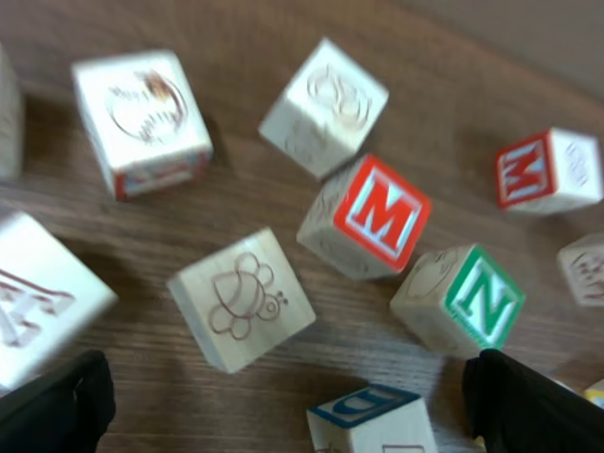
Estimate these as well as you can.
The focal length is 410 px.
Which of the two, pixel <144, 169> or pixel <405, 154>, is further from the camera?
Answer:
pixel <405, 154>
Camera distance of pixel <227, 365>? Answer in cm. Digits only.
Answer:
10.9
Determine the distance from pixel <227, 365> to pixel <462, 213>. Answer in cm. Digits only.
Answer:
13.7
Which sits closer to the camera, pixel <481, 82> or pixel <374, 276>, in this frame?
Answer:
pixel <374, 276>
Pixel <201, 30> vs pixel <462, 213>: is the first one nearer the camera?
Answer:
Yes
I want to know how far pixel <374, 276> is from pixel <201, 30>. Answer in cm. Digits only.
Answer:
11.7
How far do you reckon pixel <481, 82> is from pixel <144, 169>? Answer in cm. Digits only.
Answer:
18.3
